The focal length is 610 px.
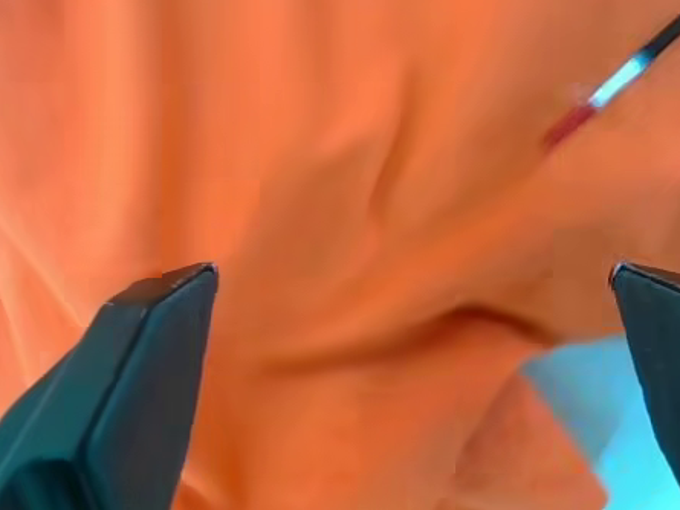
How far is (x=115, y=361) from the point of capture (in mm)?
70

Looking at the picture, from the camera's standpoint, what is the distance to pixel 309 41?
0.119 meters

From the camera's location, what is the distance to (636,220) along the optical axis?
122 mm

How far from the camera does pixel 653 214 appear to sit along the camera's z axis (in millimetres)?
121

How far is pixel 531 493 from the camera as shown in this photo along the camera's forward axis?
0.504ft

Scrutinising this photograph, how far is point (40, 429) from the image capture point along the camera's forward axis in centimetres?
6.3

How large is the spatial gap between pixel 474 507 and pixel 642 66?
0.115 m

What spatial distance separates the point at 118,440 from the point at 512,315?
0.309 ft

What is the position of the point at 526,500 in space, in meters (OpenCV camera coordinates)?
(0.048, 0.064, 0.154)

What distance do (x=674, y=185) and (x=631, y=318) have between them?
3.7cm

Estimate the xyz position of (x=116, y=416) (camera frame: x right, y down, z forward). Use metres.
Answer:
(-0.024, 0.018, 0.066)

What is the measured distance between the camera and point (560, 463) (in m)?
0.153

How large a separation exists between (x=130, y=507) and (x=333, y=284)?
0.242 feet

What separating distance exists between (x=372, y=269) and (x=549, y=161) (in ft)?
0.146

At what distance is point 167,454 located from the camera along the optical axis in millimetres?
80

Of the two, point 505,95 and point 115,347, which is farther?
point 505,95

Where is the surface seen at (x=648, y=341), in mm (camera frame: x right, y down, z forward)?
(49, 14, 94)

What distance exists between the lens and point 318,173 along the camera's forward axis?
12.7 cm
